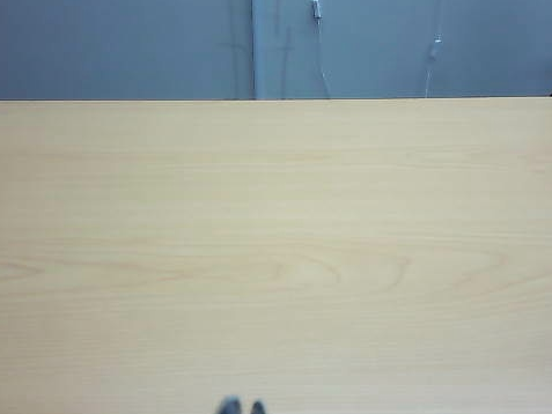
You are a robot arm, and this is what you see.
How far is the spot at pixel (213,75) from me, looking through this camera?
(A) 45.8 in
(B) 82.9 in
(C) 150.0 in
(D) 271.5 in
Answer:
B
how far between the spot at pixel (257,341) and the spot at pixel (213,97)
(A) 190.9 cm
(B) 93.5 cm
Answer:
A
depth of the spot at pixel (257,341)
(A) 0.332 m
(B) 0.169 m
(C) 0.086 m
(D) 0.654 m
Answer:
A
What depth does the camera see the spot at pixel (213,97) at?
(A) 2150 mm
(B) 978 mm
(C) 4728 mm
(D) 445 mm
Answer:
A
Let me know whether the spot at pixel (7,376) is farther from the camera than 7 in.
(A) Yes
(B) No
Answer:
A
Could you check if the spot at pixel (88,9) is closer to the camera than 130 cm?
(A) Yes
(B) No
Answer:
B
